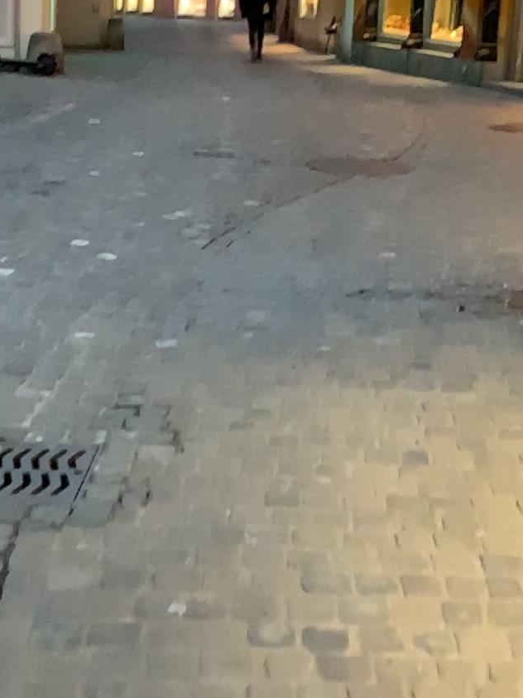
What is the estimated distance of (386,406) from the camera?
378 cm

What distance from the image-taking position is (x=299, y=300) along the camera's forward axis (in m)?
4.82

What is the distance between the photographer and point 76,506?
3105 millimetres

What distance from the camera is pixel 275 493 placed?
318cm

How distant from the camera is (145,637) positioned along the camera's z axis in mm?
2541

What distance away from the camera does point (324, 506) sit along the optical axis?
10.2 ft

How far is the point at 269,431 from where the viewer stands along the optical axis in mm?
3580
